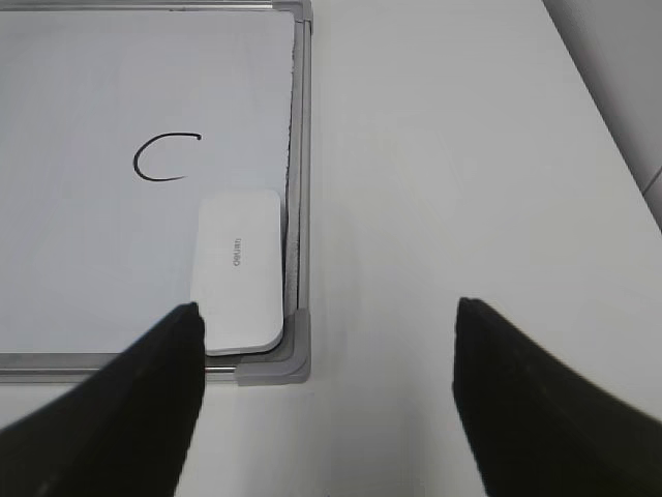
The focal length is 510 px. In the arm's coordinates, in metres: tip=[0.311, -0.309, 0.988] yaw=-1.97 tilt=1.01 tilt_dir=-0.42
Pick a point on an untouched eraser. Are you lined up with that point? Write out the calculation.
Untouched eraser: at (238, 264)
Where the gripper would land if lowered vertically: (310, 473)
Error right in the picture ~ -0.053 m
Error up in the picture ~ 0.133 m
Picture right, in the arm's axes = (cos(yaw), sin(yaw)) = (cos(-1.97), sin(-1.97)) = (-0.389, -0.921)
Picture up, in the arm's axes = (-sin(yaw), cos(yaw)) = (0.921, -0.389)
Move = error right * picture right + error up * picture up = -0.053 * (-0.389, -0.921) + 0.133 * (0.921, -0.389) = (0.143, -0.003) m
Target = tip + move = (0.311, -0.309) + (0.143, -0.003) = (0.454, -0.312) m
Length of the move = sqrt(0.143**2 + (-0.003)**2) = 0.143 m
Lined up (within 0.02 m)? 0.143 >= 0.02, so no
